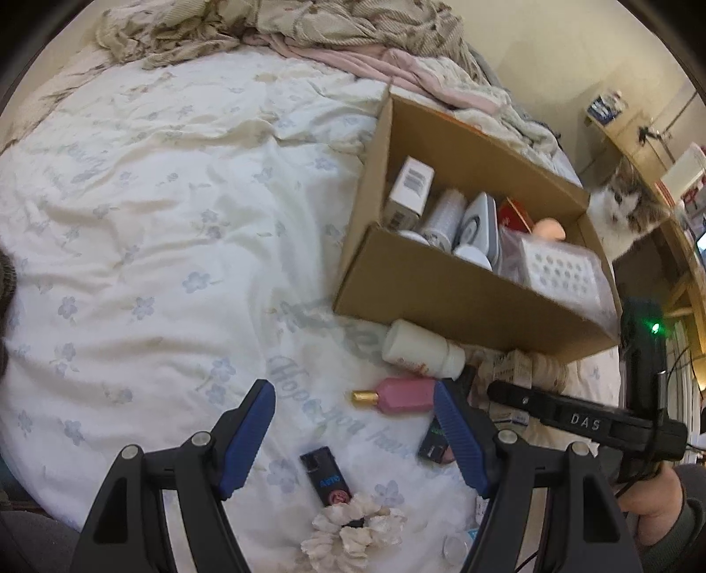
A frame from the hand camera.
Estimate the real-world distance between the spot at pixel [311, 451] and the black lighter at [326, 475]. Use a full sentence.
In the real scene, the spot at pixel [311, 451] and the black lighter at [326, 475] are separated by 1.9 cm, point to point.

Find a white bottle. Give the pixel, then the depth in centimetres.
[419, 346], 18.0 cm

Let me know whether the cardboard box at [446, 295] is farther from the camera than 30 cm.
no

